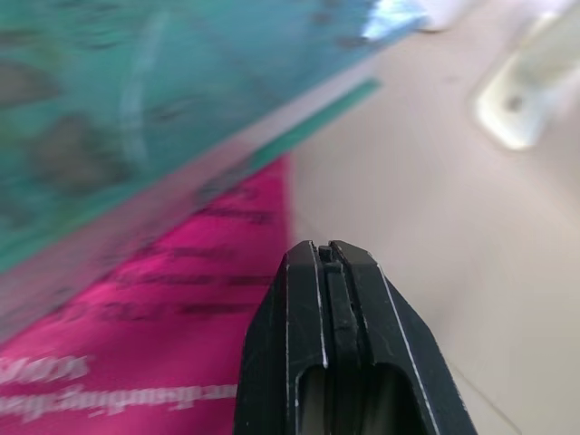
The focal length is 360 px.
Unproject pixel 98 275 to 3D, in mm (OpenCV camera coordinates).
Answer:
(-48, 14, 90)

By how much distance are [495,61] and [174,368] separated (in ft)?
0.86

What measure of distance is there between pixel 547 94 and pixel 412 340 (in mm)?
217

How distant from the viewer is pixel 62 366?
0.08 m

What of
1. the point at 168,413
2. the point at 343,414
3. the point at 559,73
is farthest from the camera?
the point at 559,73

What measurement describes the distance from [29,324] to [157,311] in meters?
0.03

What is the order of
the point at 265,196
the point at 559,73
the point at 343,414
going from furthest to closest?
the point at 559,73
the point at 265,196
the point at 343,414

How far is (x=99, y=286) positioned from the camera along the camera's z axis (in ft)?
0.30

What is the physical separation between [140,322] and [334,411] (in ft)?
0.18

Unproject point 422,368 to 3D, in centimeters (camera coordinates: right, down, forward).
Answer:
(2.2, 2.4, 5.8)

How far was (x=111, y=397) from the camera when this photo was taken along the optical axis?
0.268 feet

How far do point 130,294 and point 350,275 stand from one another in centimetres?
5.7

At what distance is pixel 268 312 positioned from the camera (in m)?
0.07

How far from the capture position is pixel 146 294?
93mm

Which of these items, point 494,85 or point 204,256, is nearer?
point 204,256

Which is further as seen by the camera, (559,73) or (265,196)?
(559,73)

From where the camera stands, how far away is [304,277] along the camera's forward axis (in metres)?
0.07

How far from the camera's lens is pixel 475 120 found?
20.5 centimetres

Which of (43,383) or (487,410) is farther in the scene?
(487,410)

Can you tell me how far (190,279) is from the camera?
0.10 meters

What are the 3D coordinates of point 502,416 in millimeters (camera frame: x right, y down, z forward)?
(81, 74, 133)

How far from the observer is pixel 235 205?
109 mm
